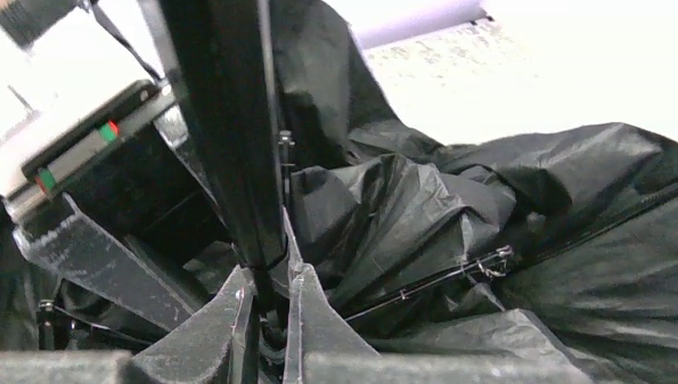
Along the viewing direction, how far away is the point at (441,30)?
[A] 85.3 centimeters
[B] 48.5 centimeters
-> A
How far off is the ribs located at (443,276) from whoever took this picture?
[A] 49.6 centimeters
[B] 25.3 centimeters
[C] 97.2 centimeters
[D] 190.6 centimeters
-> B
What's the distance from my viewpoint to the point at (470,176)?
[A] 32.3 centimeters
[B] 15.3 centimeters
[C] 67.9 centimeters
-> A
Can you tell how far the point at (478,204) is from the camera?
[A] 58.6 centimeters
[B] 247.3 centimeters
[C] 28.5 centimeters
[D] 120.3 centimeters
-> C
